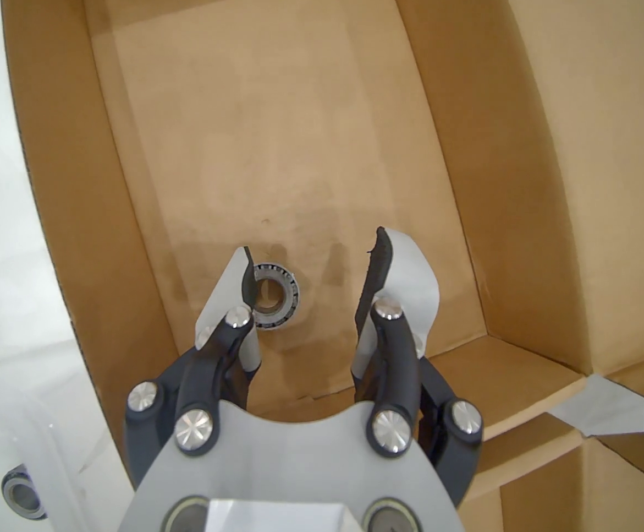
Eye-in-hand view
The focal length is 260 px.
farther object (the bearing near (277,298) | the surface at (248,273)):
bearing near (277,298)
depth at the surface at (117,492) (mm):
160
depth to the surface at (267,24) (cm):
14.4
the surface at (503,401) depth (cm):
12.7
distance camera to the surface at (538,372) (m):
0.137
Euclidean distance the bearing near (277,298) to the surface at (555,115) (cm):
16.2
